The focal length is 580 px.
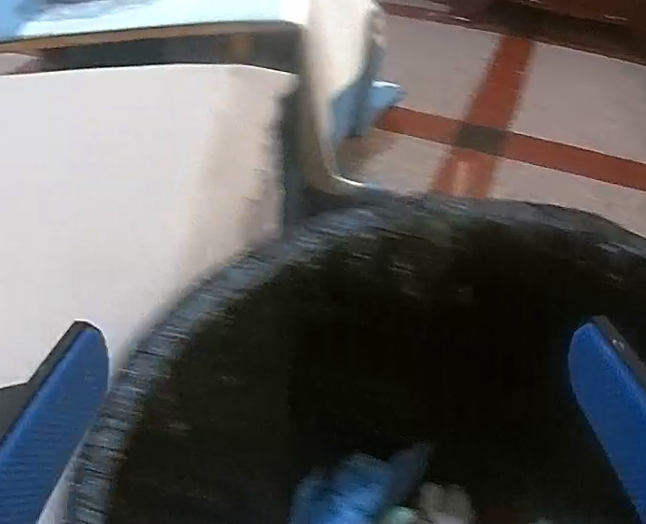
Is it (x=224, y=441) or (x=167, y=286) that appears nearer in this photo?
(x=224, y=441)

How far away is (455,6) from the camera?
177.7cm

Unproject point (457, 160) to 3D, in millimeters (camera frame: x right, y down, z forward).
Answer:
(295, -217, 1215)

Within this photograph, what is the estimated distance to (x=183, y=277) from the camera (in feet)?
1.063

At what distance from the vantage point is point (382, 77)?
149.3 centimetres

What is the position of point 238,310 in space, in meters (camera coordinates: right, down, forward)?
(-0.039, 0.023, 0.267)

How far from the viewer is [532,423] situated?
342 mm

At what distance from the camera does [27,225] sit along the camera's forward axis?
353 millimetres

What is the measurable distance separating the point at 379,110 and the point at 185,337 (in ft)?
3.791

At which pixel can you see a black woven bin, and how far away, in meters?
(171,365), 0.240 meters

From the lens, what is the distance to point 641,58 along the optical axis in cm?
158.9

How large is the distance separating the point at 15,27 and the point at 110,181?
1.365 ft

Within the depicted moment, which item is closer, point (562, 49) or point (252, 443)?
point (252, 443)

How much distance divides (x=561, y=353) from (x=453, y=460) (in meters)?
0.120

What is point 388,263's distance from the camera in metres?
0.300

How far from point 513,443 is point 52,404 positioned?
1.079ft

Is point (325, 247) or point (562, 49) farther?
point (562, 49)

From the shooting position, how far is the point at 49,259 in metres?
0.329
